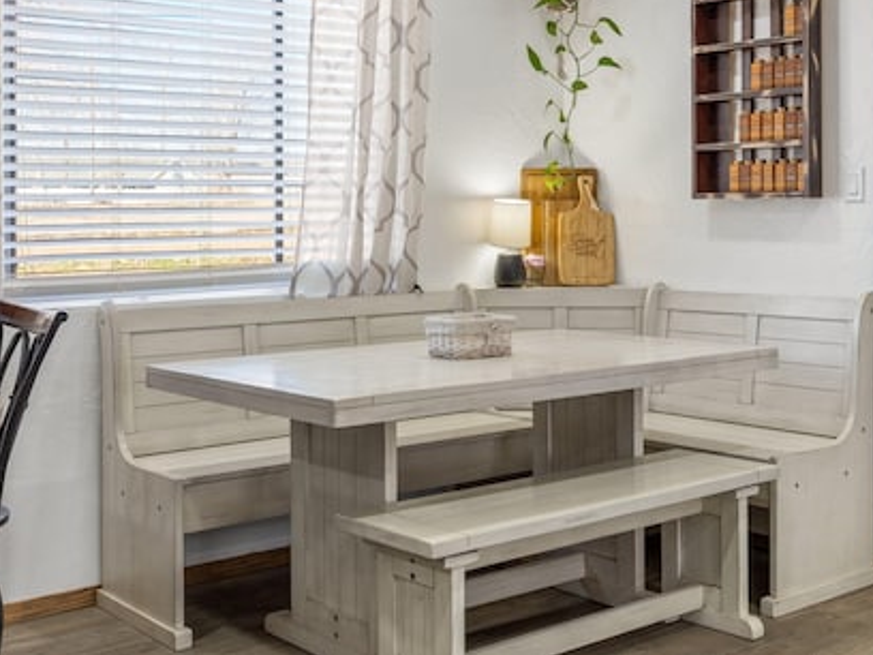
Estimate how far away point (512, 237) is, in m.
4.988
